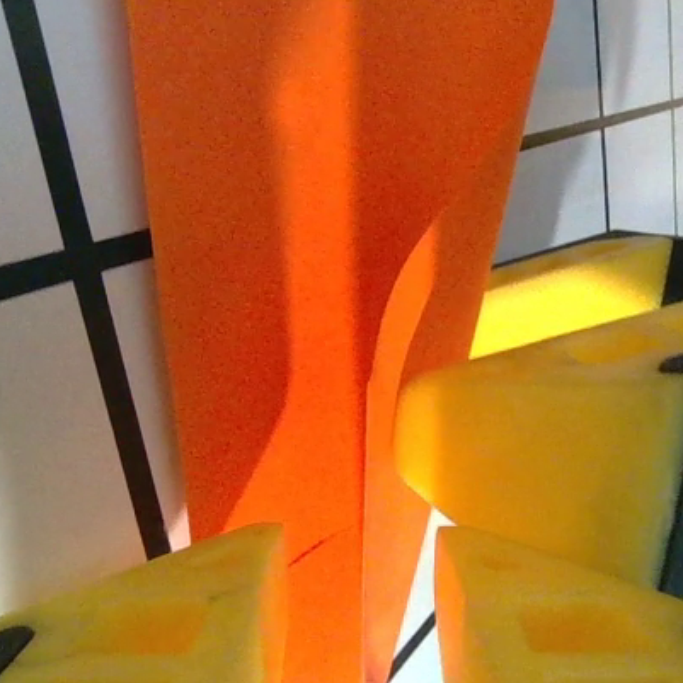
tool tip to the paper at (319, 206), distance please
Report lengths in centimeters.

5.6 cm

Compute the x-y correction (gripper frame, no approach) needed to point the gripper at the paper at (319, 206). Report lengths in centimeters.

left: 0.7 cm, up: 3.8 cm

